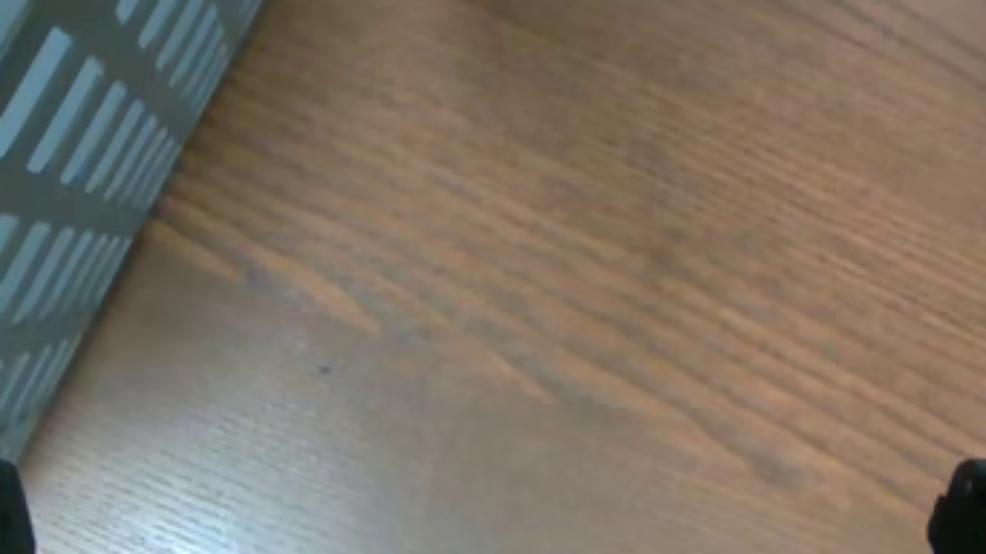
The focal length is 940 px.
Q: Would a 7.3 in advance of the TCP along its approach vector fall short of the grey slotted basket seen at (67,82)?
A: No.
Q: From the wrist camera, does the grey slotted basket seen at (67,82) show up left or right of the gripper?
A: The answer is left.
